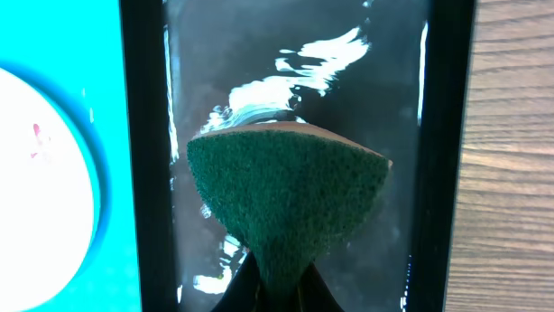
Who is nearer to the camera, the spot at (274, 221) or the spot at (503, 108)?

the spot at (274, 221)

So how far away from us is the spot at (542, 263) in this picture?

0.202 meters

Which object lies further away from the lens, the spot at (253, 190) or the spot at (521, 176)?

the spot at (521, 176)

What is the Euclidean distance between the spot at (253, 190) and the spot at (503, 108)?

0.195 meters

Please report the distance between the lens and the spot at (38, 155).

0.217 meters

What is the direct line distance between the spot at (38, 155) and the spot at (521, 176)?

0.344 meters

